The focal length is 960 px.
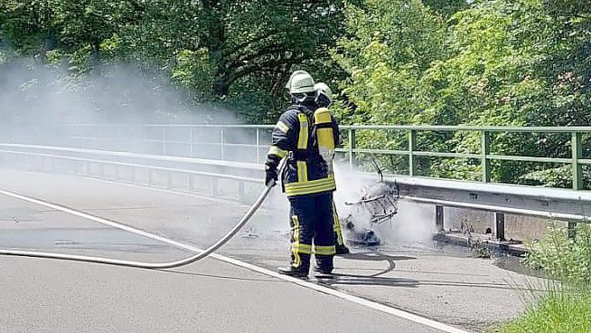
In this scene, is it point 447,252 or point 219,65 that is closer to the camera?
point 447,252

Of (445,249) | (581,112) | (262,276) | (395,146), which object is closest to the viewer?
(262,276)

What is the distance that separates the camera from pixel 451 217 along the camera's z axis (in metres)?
12.4

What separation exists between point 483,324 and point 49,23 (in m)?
30.3

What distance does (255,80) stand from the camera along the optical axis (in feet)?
96.7

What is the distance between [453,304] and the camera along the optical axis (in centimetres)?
784

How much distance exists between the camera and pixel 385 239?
11.9 meters

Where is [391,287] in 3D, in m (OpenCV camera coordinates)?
(0.87, 1.09, 8.66)

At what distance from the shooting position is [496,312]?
294 inches

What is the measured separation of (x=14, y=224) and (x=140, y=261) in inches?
167

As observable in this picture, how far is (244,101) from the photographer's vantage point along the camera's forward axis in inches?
1081

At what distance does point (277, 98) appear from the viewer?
29.3 meters

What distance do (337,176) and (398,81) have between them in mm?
6215

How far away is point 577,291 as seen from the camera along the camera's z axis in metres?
6.33

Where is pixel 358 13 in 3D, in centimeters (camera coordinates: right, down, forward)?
(139, -338, 2122)

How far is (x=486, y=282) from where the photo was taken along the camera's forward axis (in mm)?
8836

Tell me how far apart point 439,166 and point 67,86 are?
60.0 feet

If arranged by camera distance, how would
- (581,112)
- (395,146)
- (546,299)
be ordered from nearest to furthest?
1. (546,299)
2. (581,112)
3. (395,146)

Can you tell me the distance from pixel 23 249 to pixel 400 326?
572cm

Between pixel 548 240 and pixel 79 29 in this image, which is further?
pixel 79 29

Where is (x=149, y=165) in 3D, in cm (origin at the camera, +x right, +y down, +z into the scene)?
(-319, -3, 2100)

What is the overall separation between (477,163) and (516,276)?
7.35 meters

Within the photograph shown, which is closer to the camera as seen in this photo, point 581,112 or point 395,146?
point 581,112
